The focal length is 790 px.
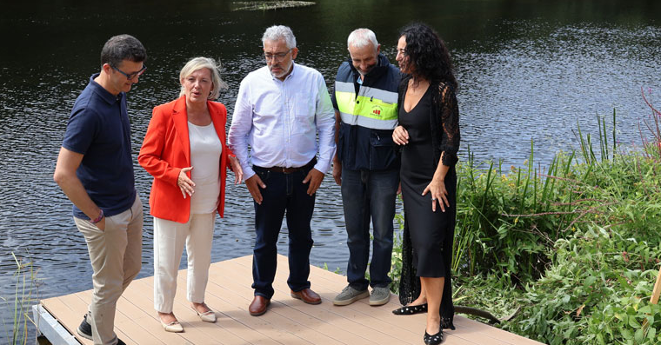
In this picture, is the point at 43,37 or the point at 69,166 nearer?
the point at 69,166

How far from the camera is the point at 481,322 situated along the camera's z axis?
448cm

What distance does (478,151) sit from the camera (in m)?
10.2

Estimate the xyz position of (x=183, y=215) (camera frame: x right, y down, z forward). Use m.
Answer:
(-0.75, 0.22, 4.03)

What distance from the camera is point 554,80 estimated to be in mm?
14566

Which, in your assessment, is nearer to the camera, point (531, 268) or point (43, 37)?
point (531, 268)

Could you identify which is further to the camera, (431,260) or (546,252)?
(546,252)

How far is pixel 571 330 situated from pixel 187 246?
2184mm

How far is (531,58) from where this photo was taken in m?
16.6

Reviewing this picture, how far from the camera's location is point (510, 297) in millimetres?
5256

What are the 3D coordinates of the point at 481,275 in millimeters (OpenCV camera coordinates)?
(1062, 728, 5597)

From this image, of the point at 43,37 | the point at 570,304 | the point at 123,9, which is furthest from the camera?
the point at 123,9

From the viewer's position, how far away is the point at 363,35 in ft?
13.7

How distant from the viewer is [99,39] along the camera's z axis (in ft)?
58.9

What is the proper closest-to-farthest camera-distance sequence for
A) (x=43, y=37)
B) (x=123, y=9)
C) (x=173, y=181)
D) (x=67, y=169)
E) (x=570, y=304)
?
(x=67, y=169)
(x=173, y=181)
(x=570, y=304)
(x=43, y=37)
(x=123, y=9)

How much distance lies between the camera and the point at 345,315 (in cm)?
444

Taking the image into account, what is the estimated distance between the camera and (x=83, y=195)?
3387mm

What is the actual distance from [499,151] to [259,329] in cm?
654

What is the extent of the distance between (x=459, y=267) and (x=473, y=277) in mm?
144

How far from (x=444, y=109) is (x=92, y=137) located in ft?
5.47

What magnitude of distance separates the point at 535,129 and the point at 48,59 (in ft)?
32.2

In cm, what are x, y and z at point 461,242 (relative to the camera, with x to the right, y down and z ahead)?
(92, 49, 558)

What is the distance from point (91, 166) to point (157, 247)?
787 millimetres
